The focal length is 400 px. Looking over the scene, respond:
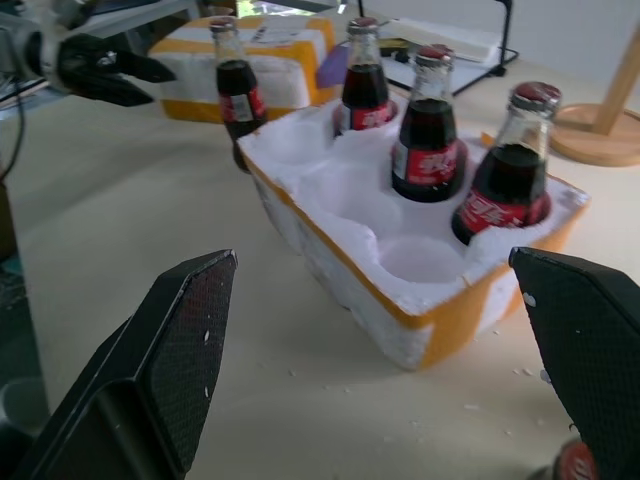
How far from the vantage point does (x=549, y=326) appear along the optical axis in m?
0.09

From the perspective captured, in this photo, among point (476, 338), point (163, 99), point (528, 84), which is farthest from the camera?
point (163, 99)

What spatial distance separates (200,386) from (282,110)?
49.3cm

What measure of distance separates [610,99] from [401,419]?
421 mm

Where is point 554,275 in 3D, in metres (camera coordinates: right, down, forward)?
(0.051, 0.008, 0.084)

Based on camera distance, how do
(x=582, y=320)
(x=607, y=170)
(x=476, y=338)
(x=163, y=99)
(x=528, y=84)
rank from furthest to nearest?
(x=163, y=99) → (x=607, y=170) → (x=476, y=338) → (x=528, y=84) → (x=582, y=320)

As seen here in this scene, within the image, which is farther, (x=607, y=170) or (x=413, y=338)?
(x=607, y=170)

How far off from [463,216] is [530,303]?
199 millimetres

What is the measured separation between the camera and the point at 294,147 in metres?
0.38

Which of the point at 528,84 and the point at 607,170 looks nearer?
the point at 528,84

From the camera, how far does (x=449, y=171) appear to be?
312 millimetres

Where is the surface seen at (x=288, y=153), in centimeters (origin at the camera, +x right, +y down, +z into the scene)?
(-2.5, -7.9, 37.5)

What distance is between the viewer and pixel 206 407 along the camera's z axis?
77 millimetres

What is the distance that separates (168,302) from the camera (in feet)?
0.22

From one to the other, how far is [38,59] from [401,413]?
491 mm

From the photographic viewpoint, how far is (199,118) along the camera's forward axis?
0.58 meters

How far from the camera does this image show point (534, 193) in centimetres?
24.5

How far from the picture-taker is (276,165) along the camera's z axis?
33.4 centimetres

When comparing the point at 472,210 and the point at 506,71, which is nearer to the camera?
the point at 472,210

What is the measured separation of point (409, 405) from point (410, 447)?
0.090 feet

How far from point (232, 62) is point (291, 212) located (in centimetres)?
19.3

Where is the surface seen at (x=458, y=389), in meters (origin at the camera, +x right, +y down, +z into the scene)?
(0.102, 0.108, 0.281)

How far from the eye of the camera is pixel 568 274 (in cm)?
7.9
